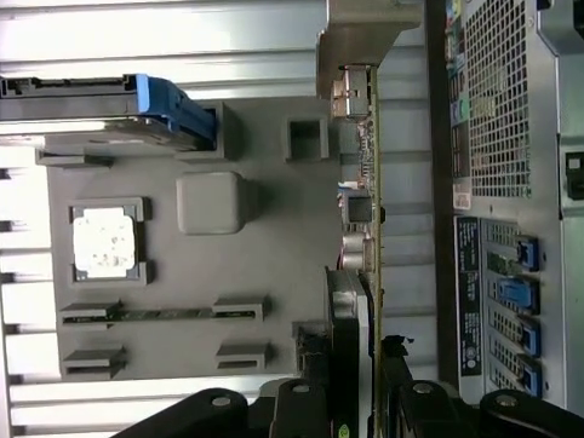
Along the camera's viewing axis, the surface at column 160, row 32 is 37 cm out.
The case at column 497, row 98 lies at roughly 25 cm from the camera.
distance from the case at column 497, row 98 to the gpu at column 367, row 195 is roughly 15 cm
